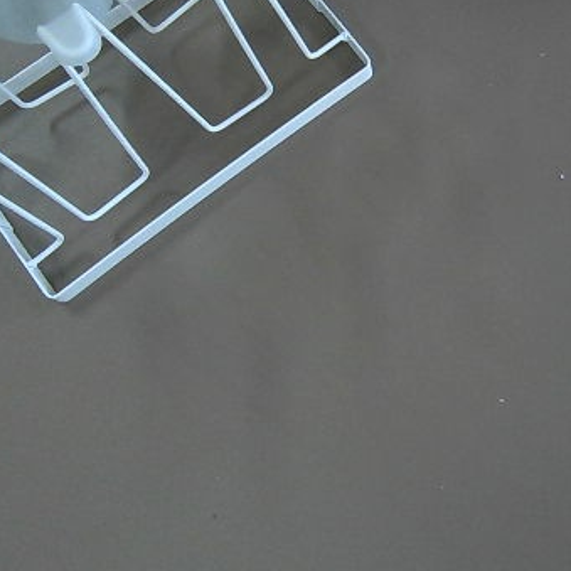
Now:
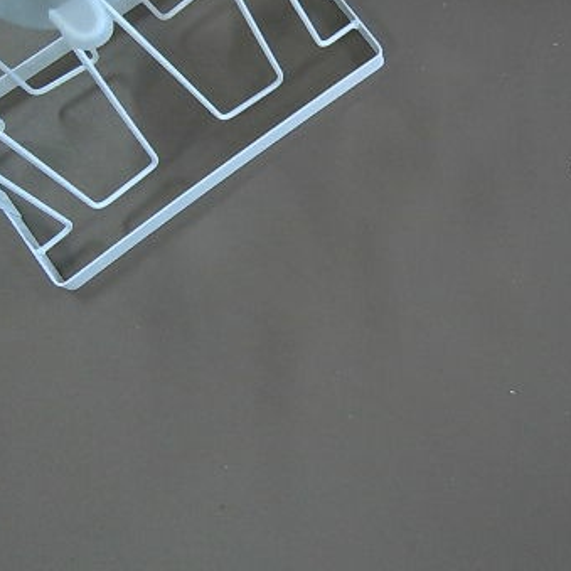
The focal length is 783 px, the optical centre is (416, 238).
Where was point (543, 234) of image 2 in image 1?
[531, 244]
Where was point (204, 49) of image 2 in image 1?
[194, 62]
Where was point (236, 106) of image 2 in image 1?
[226, 119]
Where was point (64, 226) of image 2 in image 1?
[55, 239]
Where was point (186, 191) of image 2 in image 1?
[176, 203]
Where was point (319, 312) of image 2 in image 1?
[309, 323]
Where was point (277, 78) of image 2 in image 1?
[266, 90]
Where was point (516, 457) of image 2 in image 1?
[506, 465]
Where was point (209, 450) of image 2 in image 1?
[200, 461]
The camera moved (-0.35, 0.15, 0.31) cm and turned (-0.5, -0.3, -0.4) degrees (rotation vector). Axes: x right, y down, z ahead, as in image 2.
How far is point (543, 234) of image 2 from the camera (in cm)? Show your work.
Match in image 1: (531, 244)
Lens distortion: small
Without the rotation = (531, 244) rotated by (0.5, 0.3, 0.4) degrees = (535, 238)
Shift in x = 535 − 543 = -8 px, too small to triangulate
Depth ≈ 43.9 cm
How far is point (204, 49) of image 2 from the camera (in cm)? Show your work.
Match in image 1: (194, 62)
Lens distortion: small
Without the rotation = (194, 62) rotated by (0.5, 0.3, 0.4) degrees = (199, 54)
Shift in x = 199 − 204 = -5 px, too small to triangulate
Depth ≈ 47.2 cm
